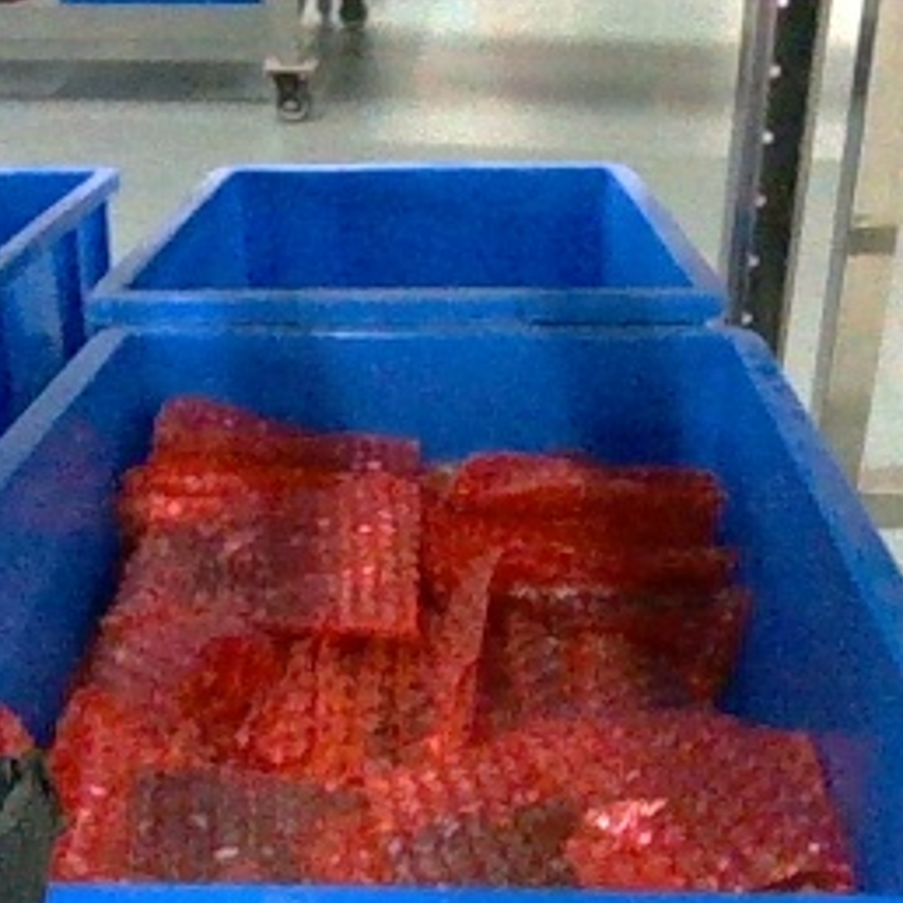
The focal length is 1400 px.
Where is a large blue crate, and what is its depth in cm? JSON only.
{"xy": [547, 239], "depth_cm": 119.7}
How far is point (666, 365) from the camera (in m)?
0.757
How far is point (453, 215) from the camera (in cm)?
118.7
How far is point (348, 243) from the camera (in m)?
1.195
